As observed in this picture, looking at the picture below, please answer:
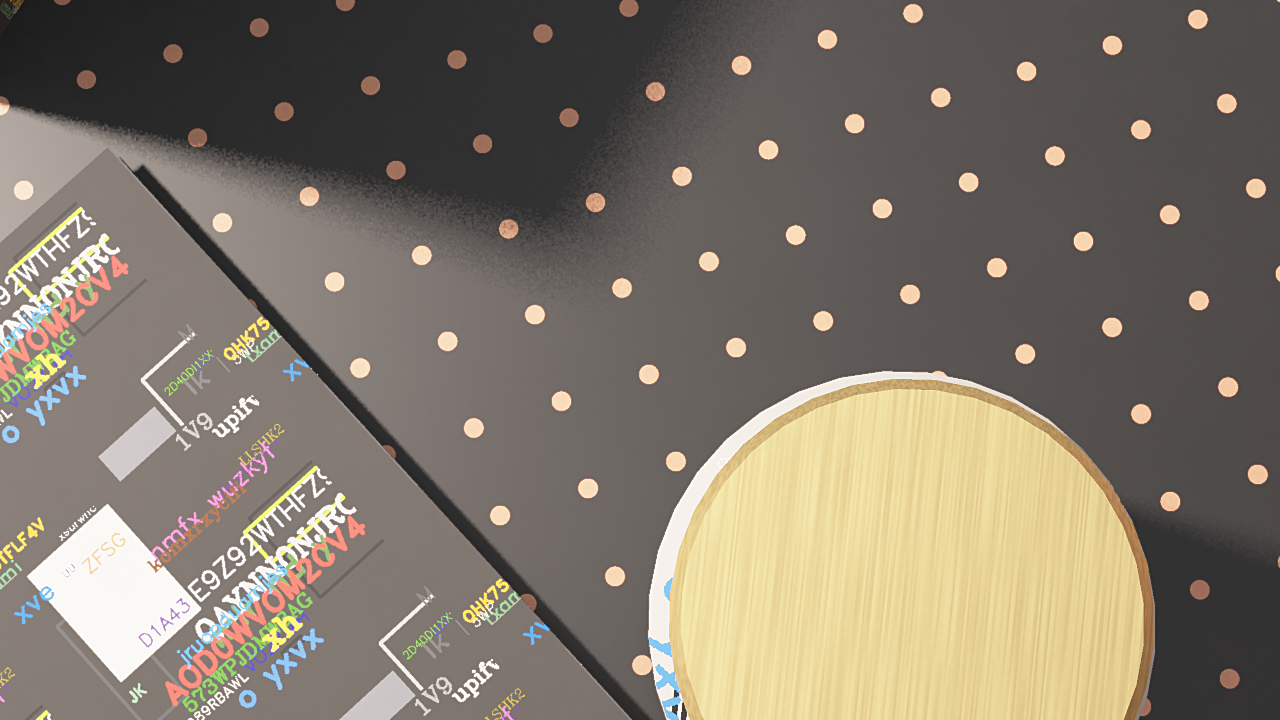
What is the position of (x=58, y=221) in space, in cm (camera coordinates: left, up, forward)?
(12.3, 2.9, 57.8)

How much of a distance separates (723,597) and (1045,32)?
7.55 inches

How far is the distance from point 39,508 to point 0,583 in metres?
0.02

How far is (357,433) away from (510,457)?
0.03 m

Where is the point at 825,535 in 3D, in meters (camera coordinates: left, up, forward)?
(-0.031, -0.029, 0.456)

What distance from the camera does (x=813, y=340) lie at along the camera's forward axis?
1.916ft

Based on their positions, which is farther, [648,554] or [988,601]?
[648,554]

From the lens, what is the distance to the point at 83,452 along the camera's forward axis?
57.1 centimetres

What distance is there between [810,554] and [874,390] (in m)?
0.03

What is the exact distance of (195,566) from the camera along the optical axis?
568 millimetres

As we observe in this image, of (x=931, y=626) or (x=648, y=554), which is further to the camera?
(x=648, y=554)

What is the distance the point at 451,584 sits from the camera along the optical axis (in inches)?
22.32

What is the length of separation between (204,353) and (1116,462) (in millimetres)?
195

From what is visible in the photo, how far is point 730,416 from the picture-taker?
0.58 m

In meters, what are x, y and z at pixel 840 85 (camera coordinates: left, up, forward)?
(-0.044, 0.060, 0.591)

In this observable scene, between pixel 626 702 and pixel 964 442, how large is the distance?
142 mm

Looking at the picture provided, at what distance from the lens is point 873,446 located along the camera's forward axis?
0.46 metres

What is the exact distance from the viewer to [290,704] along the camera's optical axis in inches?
22.20

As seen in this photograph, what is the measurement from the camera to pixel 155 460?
571 millimetres

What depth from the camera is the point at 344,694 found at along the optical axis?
56.4 centimetres
